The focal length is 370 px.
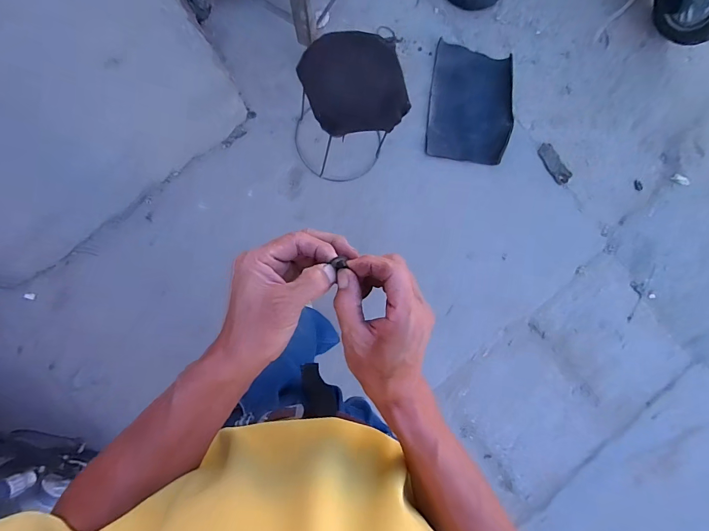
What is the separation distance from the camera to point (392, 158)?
146.0 cm

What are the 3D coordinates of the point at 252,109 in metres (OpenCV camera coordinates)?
(-0.392, -0.603, 1.430)

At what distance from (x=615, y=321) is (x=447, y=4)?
1.446 meters

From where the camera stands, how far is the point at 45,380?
3.973ft

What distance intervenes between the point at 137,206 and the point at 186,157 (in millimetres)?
273

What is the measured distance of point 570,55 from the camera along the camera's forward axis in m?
1.525

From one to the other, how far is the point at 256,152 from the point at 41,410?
1.073 m

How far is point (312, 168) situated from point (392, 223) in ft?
1.239

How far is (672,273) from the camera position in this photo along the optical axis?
4.922 ft

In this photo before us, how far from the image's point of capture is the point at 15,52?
3.987 feet

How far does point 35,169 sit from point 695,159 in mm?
2546

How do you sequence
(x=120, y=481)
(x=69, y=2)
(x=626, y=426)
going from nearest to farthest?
(x=120, y=481), (x=69, y=2), (x=626, y=426)

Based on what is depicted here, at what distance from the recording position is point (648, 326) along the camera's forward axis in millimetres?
1522

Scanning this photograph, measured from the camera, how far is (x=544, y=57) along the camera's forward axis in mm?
1509

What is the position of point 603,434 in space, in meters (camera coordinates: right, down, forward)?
(1.015, 0.689, 1.511)

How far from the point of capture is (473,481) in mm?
345

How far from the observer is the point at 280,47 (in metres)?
1.477

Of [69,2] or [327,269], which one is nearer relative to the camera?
[327,269]

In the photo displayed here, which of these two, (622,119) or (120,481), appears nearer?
(120,481)

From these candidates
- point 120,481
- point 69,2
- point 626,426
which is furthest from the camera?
point 626,426

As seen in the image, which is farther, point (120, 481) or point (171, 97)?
point (171, 97)

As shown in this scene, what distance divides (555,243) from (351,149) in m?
0.904

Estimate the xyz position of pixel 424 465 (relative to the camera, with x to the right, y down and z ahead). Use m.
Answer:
(0.063, 0.181, 0.334)
